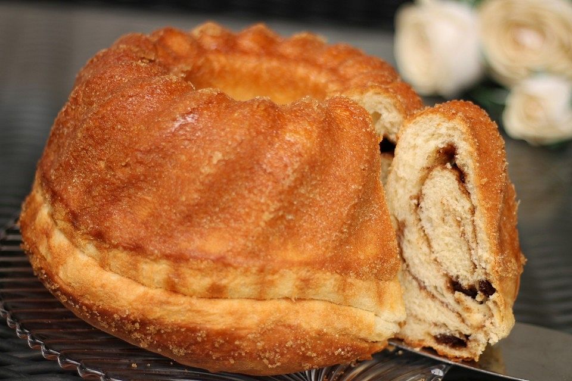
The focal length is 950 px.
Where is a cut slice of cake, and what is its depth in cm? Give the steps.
Location: (455, 230)
Endpoints: (446, 103), (462, 358)
Size in pixels = √((462 - 446)² + (358 - 103)²) = 256 px
Actual size ≈ 11.5 cm
Distance = focal length · actual size / size in pixels = 950 · 11.5 / 256 = 42.7 cm
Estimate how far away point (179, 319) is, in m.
0.396
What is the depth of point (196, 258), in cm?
38.7
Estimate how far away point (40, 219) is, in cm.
43.7
